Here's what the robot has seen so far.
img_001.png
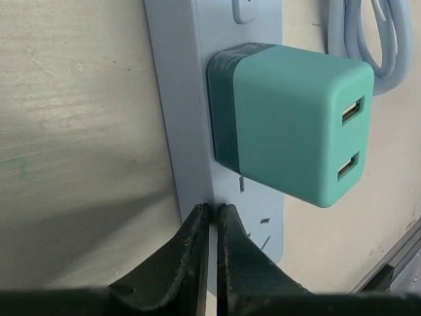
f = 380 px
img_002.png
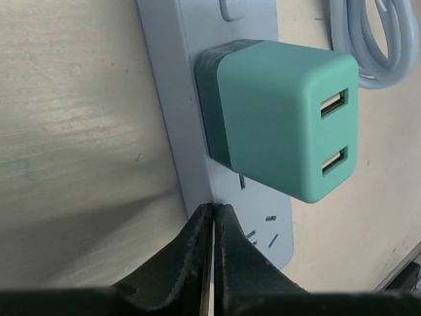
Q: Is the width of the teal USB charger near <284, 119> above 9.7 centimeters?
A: No.
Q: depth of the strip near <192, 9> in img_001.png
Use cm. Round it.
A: 11 centimeters.
